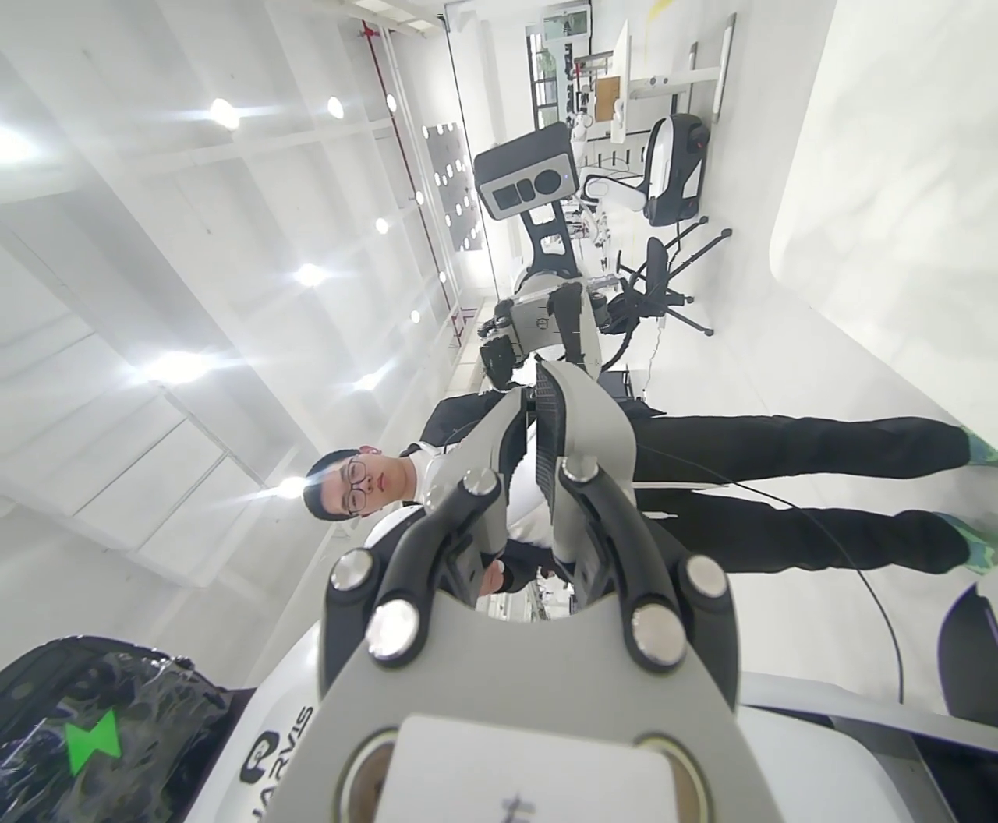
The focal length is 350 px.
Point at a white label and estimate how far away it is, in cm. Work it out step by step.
Position in the image: (452, 770)
Edges: (390, 769), (670, 769)
Apparent span = 670 − 390 = 280 px
Real span ≈ 3.7 cm
Distance = focal length × real span / apparent span = 350 × 3.7 / 280 = 4.6 cm
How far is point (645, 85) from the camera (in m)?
2.230
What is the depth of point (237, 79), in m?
3.529
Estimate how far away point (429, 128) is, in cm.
579.7
